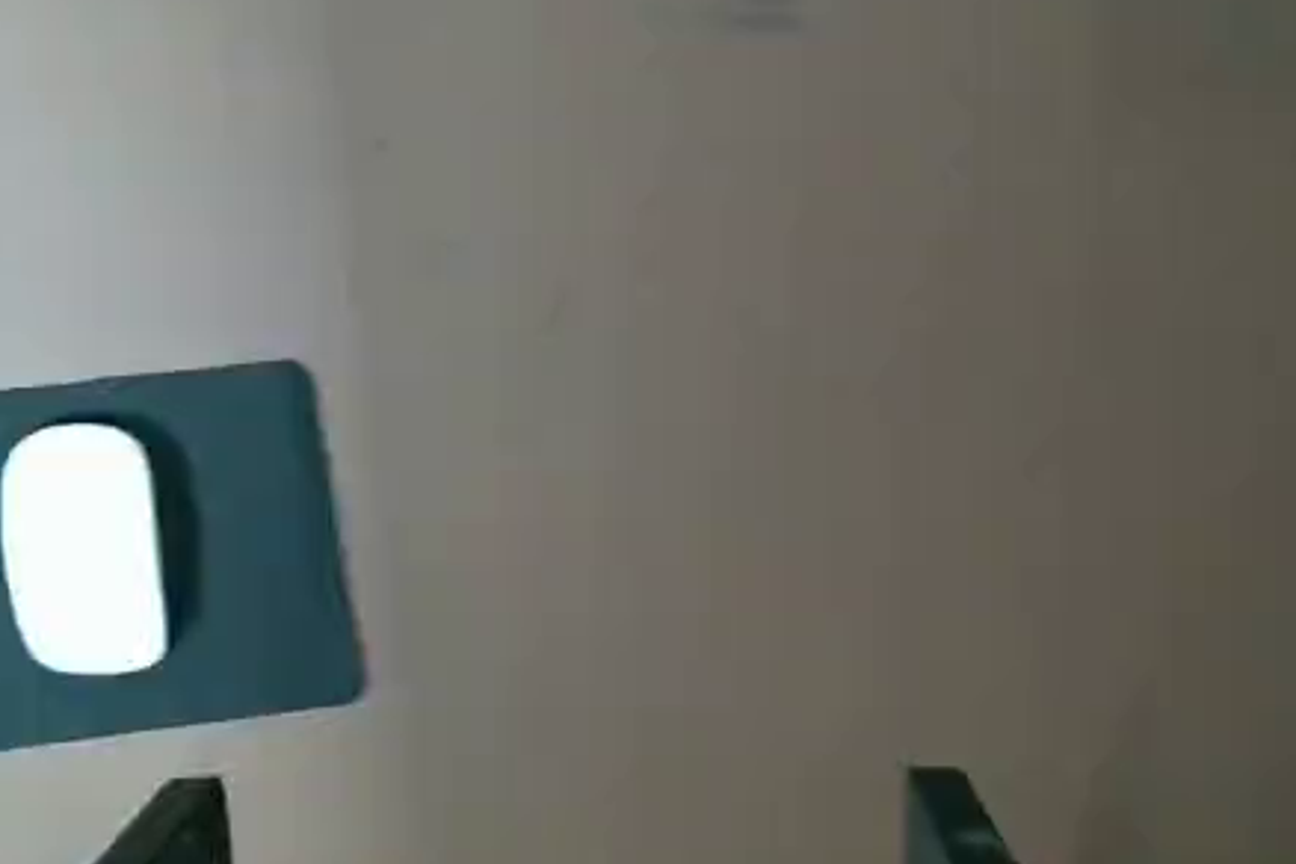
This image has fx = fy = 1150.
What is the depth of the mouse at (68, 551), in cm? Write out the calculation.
Actual size: about 6.3 cm
Endpoints: (5, 558), (158, 543)
Size in the image = sqrt((158 - 5)^2 + (558 - 543)^2) = 154 px
Depth = focal length * actual size / size in the image = 1150 * 6.3 / 154 = 47.0 cm
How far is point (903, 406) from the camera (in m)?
0.522
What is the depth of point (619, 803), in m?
0.558
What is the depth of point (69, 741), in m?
0.517
